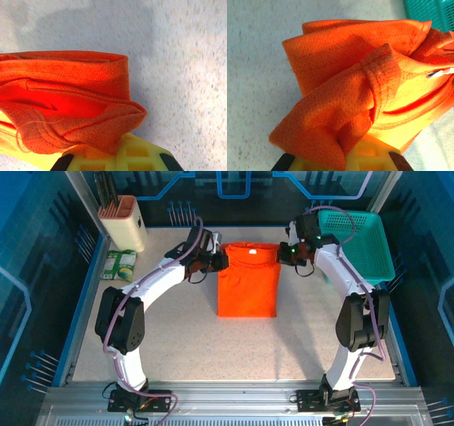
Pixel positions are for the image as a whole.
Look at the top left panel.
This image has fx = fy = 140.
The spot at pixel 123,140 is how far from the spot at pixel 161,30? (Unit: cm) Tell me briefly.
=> Between the spot at pixel 161,30 and the spot at pixel 123,140, the distance is 21.8 cm.
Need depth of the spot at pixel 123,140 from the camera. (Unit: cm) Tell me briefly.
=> In this image, the depth of the spot at pixel 123,140 is roughly 7.6 cm.
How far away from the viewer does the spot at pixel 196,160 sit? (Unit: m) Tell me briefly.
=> From the viewpoint of this photo, the spot at pixel 196,160 is 0.210 m away.
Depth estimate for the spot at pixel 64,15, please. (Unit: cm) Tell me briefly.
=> Seen from the camera, the spot at pixel 64,15 lies at a depth of 32.0 cm.
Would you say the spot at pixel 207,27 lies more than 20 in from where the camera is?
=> no
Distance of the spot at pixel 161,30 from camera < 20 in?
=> yes
